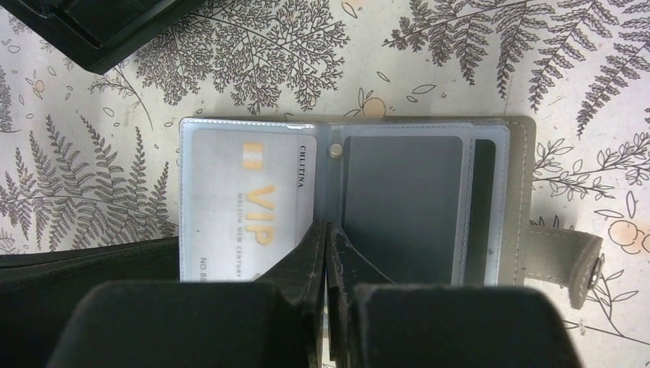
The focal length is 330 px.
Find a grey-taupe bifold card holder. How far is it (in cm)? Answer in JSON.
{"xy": [418, 180], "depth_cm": 12.2}
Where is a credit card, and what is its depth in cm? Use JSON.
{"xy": [249, 187], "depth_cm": 14.1}
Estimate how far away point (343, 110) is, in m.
0.149
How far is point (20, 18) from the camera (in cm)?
13.2
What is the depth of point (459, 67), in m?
0.133
